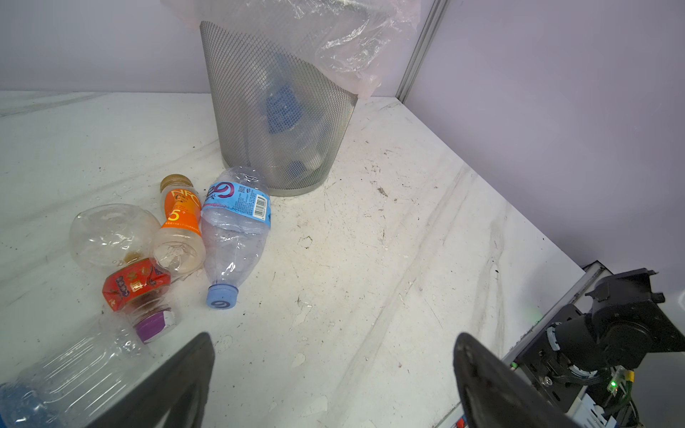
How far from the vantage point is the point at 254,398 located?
0.248m

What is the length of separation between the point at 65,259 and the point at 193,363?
13.35 inches

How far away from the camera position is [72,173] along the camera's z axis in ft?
1.166

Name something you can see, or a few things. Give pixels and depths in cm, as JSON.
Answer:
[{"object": "table", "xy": [370, 241], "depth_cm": 42.0}]

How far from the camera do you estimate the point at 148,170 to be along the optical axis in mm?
393

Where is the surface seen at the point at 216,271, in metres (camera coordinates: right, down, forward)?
(-0.136, 0.065, 0.273)

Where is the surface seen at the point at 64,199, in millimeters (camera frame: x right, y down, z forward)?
(-371, -13, 328)

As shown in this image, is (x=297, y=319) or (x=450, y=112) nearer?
(x=297, y=319)

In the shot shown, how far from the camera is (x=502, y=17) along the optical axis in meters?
0.621

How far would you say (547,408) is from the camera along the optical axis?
6.1 cm

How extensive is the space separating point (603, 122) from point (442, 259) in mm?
461

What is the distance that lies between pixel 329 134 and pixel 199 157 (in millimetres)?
250

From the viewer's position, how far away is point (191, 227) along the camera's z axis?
0.861ft

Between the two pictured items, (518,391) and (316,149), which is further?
(316,149)

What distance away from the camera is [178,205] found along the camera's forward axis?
10.60 inches

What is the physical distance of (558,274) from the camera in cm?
49.5

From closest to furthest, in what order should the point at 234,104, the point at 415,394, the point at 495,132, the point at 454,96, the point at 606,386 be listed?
the point at 415,394, the point at 234,104, the point at 606,386, the point at 495,132, the point at 454,96

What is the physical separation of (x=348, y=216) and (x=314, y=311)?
176mm
